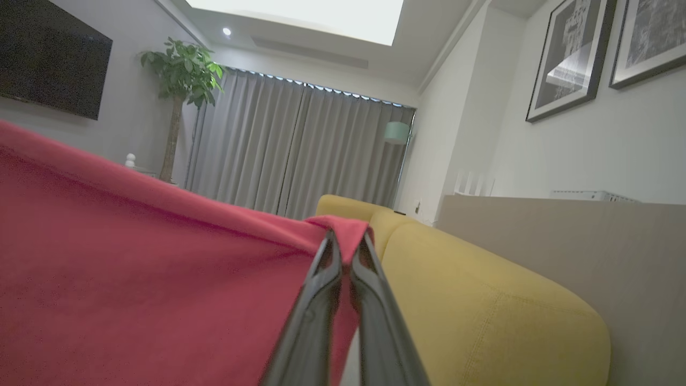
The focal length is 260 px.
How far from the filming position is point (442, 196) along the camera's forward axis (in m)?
1.77

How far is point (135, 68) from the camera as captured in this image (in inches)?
98.95

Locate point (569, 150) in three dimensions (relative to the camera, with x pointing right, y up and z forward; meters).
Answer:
(0.955, 0.269, 1.085)

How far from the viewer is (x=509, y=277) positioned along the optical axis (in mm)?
556

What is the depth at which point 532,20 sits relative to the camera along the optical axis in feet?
5.19

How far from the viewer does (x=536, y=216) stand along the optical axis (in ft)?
2.74

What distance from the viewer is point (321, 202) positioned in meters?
2.91

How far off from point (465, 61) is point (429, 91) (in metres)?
1.15

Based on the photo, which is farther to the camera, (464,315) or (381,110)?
(381,110)

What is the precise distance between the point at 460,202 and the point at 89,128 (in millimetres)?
3045

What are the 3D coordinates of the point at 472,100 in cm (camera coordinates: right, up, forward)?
(84.5, 74.3, 171.0)

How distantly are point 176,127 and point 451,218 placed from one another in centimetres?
310.1

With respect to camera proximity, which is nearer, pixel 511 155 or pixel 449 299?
pixel 449 299

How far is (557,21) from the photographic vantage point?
1.28m

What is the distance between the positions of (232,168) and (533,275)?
12.365ft

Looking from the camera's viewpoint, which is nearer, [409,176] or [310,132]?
[409,176]

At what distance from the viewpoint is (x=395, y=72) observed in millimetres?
3266

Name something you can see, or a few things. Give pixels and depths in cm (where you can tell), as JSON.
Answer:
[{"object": "yellow sofa", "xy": [482, 301], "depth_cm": 52.1}, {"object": "jersey", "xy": [161, 279]}]
